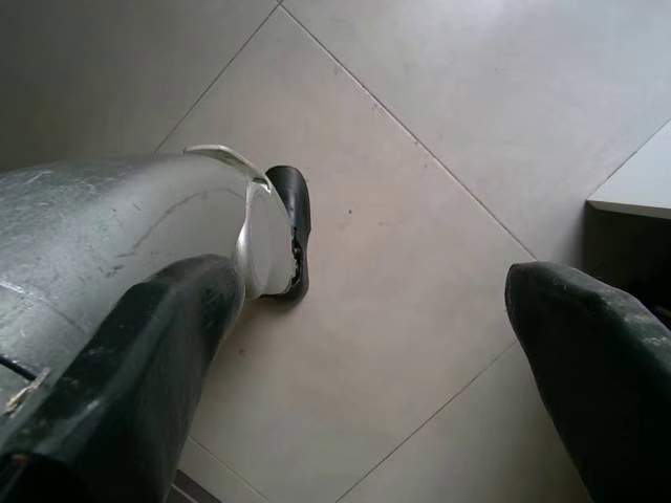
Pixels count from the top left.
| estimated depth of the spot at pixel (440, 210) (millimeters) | 609 |
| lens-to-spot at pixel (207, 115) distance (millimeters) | 594 |
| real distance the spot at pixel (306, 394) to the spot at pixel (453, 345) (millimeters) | 240 |
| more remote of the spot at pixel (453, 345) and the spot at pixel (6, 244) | spot at pixel (453, 345) |
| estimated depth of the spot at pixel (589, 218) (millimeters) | 606 |
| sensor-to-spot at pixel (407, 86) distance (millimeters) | 580 |
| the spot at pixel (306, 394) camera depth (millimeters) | 664 |
